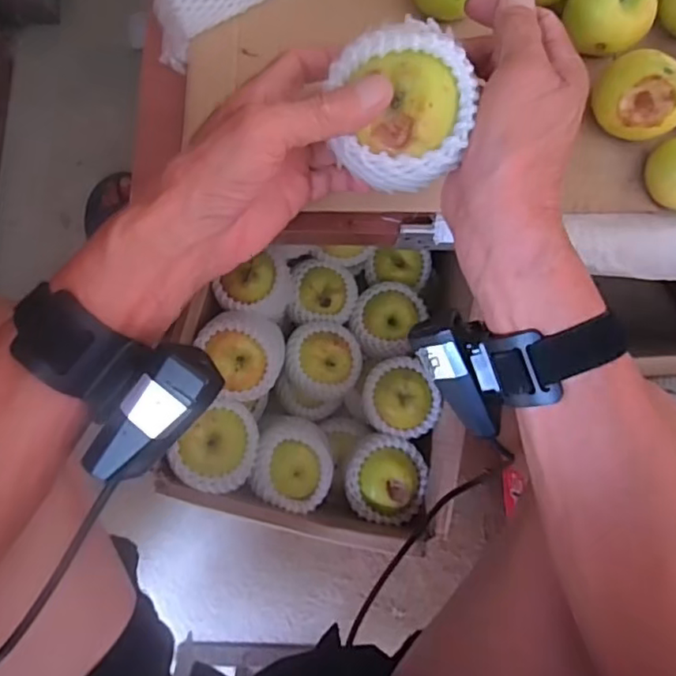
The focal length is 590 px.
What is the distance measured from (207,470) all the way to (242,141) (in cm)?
35.7

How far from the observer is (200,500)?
558 mm

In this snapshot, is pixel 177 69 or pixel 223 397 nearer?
pixel 177 69

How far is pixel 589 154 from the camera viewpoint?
426 mm

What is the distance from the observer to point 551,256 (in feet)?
0.907

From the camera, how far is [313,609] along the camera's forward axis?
779mm

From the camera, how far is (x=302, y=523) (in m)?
0.561

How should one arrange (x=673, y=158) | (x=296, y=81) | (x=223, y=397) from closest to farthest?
(x=296, y=81)
(x=673, y=158)
(x=223, y=397)

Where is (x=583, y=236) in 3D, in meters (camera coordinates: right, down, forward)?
(0.172, -0.076, 0.420)

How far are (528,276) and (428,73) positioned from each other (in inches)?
4.27

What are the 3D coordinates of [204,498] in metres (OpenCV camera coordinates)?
(-0.123, 0.138, 0.556)

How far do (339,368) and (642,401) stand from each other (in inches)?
14.29

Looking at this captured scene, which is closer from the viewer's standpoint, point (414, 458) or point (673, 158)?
point (673, 158)

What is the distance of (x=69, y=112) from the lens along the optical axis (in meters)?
0.823

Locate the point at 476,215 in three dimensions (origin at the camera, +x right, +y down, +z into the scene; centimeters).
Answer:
(6.7, -6.3, 28.9)

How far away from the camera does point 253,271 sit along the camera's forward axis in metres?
0.557

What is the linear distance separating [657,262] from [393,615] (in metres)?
0.554

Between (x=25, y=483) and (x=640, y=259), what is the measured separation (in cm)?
40.6

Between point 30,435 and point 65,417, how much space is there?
0.017 m

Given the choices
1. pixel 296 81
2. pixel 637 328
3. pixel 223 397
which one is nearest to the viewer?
pixel 296 81

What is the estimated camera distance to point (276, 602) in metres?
0.777

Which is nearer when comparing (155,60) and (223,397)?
(155,60)

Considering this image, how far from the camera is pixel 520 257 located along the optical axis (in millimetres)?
281
